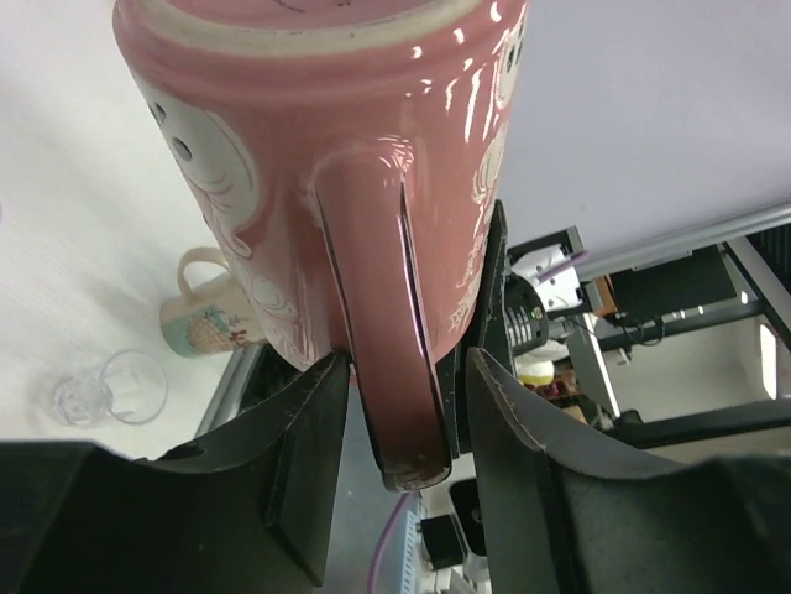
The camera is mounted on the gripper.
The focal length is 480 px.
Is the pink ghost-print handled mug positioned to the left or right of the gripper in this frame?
left
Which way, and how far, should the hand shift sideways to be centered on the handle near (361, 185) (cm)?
left 0.9 cm
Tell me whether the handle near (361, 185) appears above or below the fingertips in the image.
above
